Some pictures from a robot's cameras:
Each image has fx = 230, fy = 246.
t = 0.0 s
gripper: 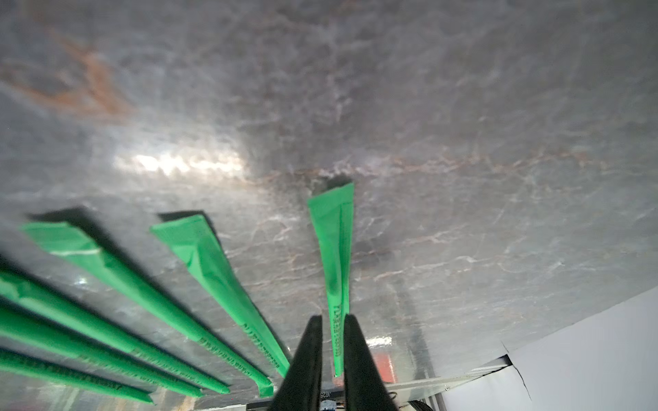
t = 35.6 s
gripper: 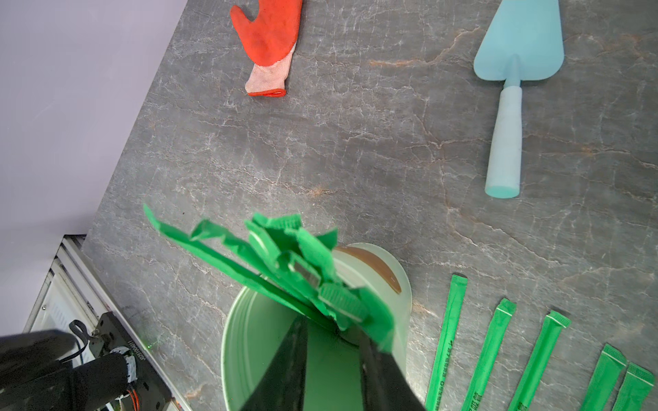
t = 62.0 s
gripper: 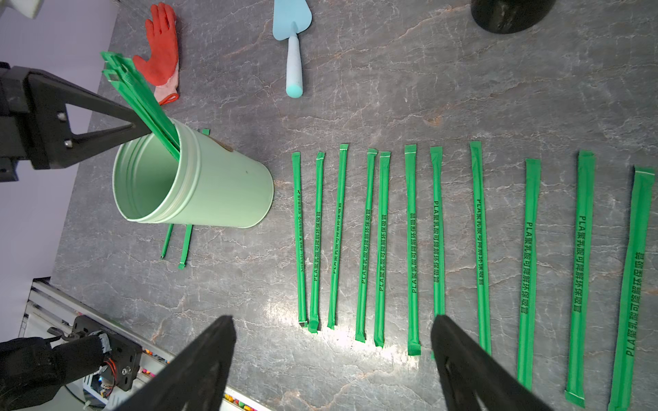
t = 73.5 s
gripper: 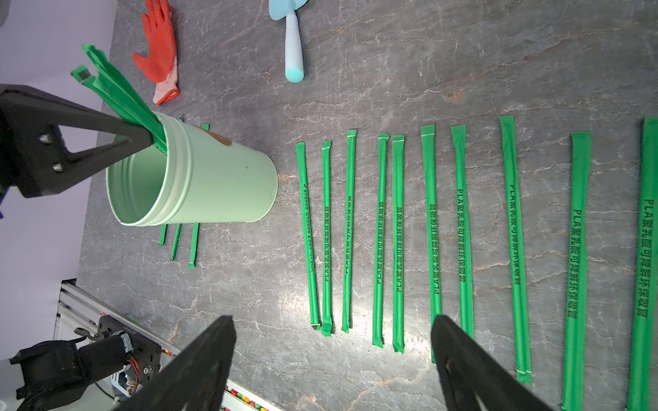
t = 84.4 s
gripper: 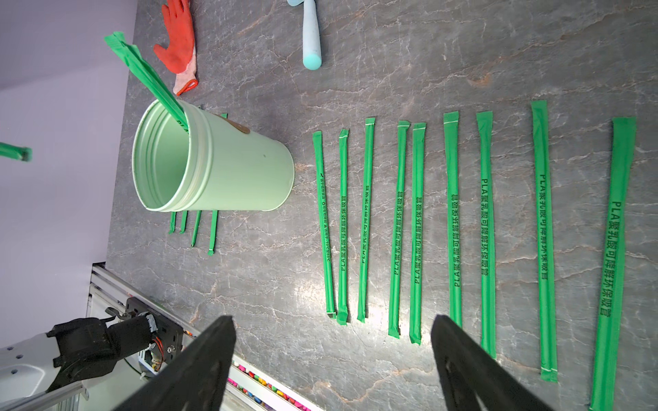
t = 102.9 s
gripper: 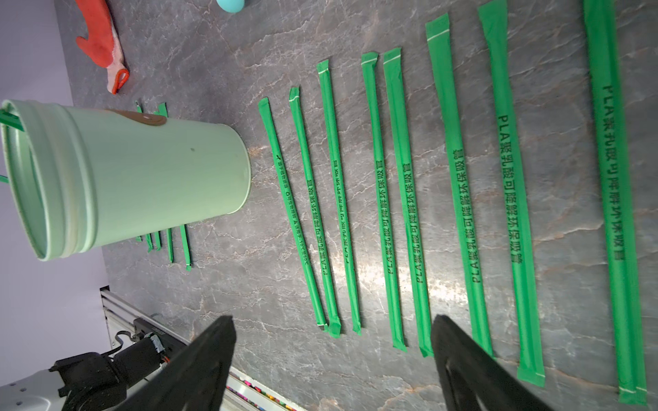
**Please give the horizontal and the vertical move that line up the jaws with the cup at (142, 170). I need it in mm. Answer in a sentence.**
The in-plane displacement between the gripper axis and the cup at (142, 170) amounts to 149 mm left and 27 mm up.

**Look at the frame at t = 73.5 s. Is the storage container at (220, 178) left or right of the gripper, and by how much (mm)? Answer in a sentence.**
The lateral move that lines the hand up with the storage container at (220, 178) is 122 mm left.

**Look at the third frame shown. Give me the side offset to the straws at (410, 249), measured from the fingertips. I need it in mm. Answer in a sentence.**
I need to move sideways to line up with the straws at (410, 249), and the move is 98 mm right.

